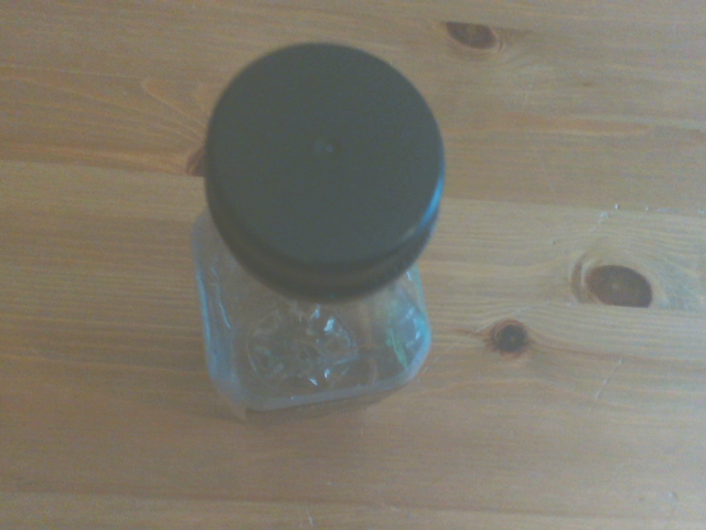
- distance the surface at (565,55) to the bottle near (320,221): 28 centimeters.
